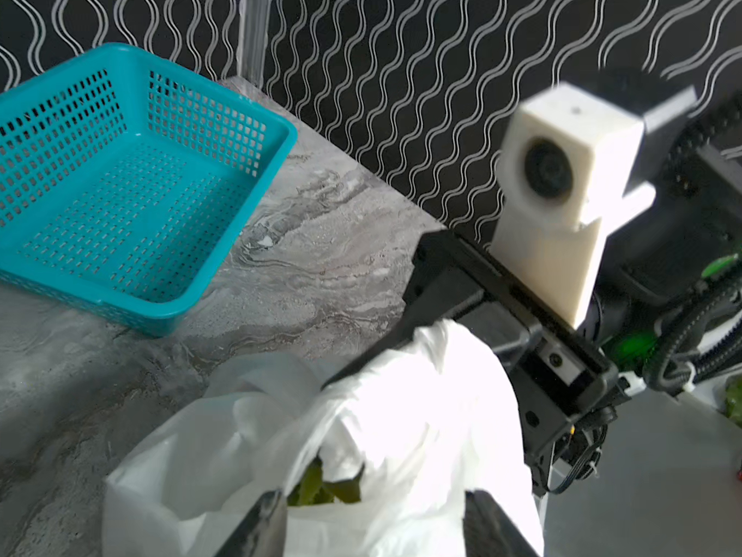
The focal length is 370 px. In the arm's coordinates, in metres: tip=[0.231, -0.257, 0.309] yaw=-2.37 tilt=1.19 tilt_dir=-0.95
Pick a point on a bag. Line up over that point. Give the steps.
Bag: pixel (417, 420)
Spot straight below the gripper: (359, 527)
Offset right in the image ≈ 0.012 m
Offset up in the image ≈ 0.026 m
Image right, in the arm's axes = (cos(yaw), sin(yaw)) = (cos(-2.37), sin(-2.37)) = (-0.717, -0.697)
Image up, in the arm's axes = (-sin(yaw), cos(yaw)) = (0.697, -0.717)
Move = offset right × image right + offset up × image up = 0.012 × (-0.717, -0.697) + 0.026 × (0.697, -0.717) = (0.010, -0.027) m
New position = tip + move = (0.231, -0.257) + (0.010, -0.027) = (0.241, -0.284) m
Length of the move = √(0.010² + (-0.027)²) = 0.029 m
Lined up already (within 0.02 m)? 0.029 ≥ 0.02, so no
